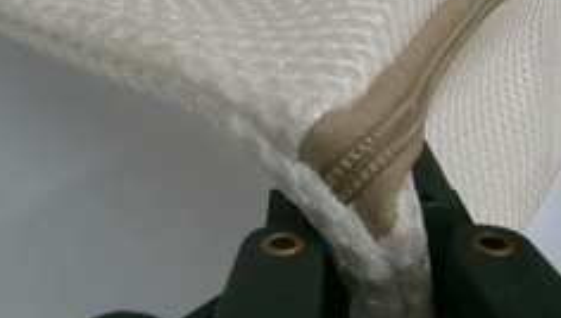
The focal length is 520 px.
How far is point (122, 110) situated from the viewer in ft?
0.48

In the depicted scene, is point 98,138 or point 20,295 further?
point 98,138

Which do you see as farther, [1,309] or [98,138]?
[98,138]

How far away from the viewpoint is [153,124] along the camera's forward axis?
5.88 inches

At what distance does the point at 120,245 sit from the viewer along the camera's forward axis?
0.13 m

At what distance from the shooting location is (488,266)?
63 mm

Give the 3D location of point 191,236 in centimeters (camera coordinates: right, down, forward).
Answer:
(-2.3, 2.0, 13.8)

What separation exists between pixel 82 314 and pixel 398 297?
77mm

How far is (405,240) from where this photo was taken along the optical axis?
73 mm

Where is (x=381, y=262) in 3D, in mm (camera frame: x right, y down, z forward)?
(14, 15, 73)

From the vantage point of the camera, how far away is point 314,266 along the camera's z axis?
6.7 centimetres

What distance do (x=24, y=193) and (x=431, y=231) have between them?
0.10 meters

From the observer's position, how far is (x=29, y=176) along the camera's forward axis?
0.424 feet

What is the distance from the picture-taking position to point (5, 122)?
134 mm

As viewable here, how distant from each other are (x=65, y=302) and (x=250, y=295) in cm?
7.3

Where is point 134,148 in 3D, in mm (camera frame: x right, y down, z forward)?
(-40, -3, 143)

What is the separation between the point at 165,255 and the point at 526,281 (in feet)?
0.30

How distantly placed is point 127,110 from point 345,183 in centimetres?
9.3

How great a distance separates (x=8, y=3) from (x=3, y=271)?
0.06 metres

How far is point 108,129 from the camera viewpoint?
0.14m
